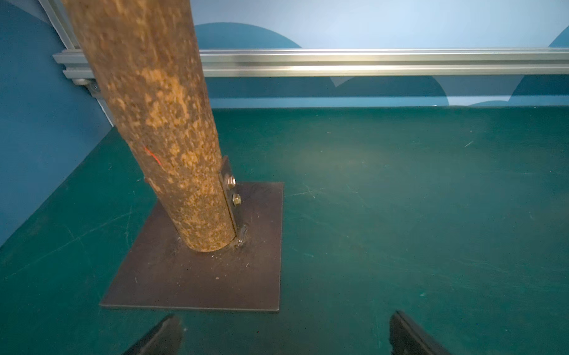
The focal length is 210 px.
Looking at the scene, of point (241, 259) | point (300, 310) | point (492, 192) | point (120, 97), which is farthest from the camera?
point (492, 192)

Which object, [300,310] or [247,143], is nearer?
[300,310]

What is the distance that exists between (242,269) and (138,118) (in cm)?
13.0

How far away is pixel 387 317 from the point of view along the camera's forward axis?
0.502 ft

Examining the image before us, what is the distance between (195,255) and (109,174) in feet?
0.588

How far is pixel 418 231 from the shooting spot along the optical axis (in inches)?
8.09

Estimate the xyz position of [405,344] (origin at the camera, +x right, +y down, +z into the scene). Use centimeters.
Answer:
(4.5, 5.8, 7.4)

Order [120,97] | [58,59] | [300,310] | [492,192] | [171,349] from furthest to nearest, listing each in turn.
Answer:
[58,59] → [492,192] → [300,310] → [120,97] → [171,349]

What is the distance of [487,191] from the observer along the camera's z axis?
24.3 centimetres

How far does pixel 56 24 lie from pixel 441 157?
1.861 feet

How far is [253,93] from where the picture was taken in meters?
0.400

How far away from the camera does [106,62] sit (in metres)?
0.093

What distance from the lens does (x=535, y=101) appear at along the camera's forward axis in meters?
0.410

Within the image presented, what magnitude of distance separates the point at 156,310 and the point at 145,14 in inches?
6.98

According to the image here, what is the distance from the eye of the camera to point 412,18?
348mm

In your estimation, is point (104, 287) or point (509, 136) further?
point (509, 136)

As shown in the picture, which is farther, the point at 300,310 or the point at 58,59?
the point at 58,59

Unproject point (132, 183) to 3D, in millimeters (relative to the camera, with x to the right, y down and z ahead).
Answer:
(-184, 7, 258)

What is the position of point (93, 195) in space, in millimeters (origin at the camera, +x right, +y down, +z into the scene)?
(-222, 20, 245)

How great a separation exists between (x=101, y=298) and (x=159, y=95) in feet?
0.551

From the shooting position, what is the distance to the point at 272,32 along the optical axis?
0.362 metres

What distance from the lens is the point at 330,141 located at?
0.313m

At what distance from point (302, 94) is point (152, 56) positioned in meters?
0.339
